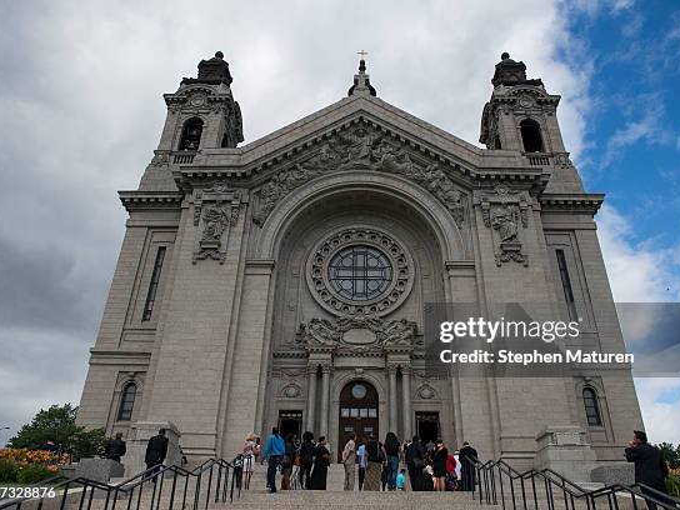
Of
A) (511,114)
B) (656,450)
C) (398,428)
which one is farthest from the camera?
(511,114)

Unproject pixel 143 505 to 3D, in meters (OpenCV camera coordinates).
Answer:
(-4.12, 5.25, 11.33)

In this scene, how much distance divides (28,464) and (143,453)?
3.10m

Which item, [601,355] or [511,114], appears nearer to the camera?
[601,355]

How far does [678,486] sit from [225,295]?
1683 cm

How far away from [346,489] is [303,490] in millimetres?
1540

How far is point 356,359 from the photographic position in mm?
22723

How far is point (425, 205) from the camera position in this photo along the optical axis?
80.5 ft

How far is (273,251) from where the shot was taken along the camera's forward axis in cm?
2385

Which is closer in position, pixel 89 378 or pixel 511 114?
pixel 89 378

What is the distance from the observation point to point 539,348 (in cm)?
2089

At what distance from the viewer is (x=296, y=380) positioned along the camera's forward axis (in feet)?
74.5

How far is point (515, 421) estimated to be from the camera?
1941 cm

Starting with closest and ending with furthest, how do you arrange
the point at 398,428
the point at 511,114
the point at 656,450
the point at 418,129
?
the point at 656,450, the point at 398,428, the point at 418,129, the point at 511,114

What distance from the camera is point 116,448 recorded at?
50.2ft

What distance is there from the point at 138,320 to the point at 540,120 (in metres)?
24.3

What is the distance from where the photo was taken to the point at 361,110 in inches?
1028

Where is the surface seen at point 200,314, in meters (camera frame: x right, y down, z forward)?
(-5.64, 2.40, 21.84)

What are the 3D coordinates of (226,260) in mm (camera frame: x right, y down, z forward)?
(-4840, 240, 23065)

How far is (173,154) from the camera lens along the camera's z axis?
29.6m

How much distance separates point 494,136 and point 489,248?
12.4m

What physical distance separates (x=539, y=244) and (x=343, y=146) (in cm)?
1023

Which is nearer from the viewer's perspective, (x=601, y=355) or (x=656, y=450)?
(x=656, y=450)
